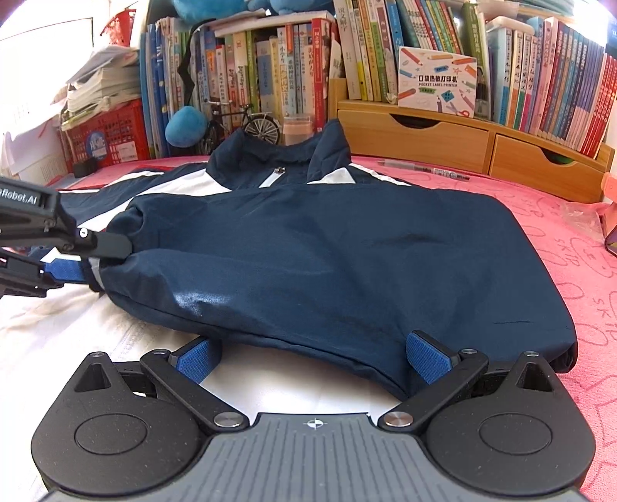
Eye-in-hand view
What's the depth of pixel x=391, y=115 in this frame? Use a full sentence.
In this image, the depth of pixel x=391, y=115 is roughly 37.0 centimetres.
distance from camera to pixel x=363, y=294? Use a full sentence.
The depth of pixel x=363, y=294 is 15.3 centimetres.
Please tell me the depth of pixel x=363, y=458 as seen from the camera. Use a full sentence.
In camera coordinates, pixel x=363, y=458 has a depth of 4.5 centimetres.
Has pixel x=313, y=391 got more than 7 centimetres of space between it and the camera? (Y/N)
Y.
